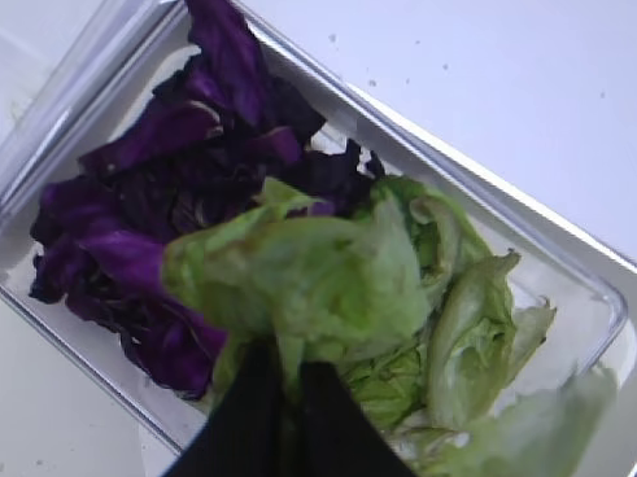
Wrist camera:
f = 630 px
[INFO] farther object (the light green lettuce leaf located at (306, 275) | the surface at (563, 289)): the surface at (563, 289)
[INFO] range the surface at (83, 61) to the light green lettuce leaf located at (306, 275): 21.1 cm
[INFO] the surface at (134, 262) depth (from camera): 24.0 cm
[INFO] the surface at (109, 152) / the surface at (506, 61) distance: 17.0 cm
